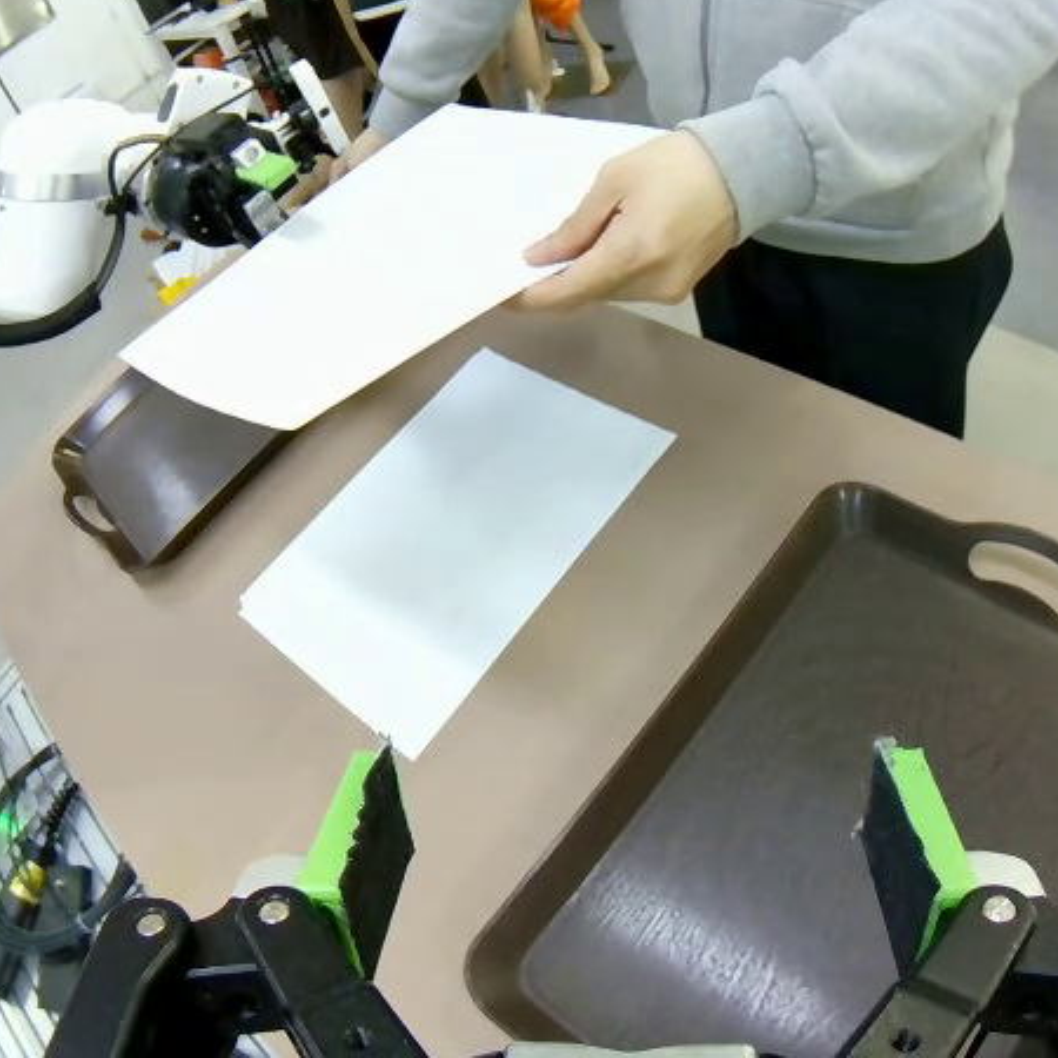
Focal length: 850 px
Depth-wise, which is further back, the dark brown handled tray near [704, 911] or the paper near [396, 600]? The farther one is the paper.
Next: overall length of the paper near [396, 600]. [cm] Best guess, 29.6 centimetres.
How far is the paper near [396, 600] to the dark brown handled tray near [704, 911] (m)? 0.306 metres or so.
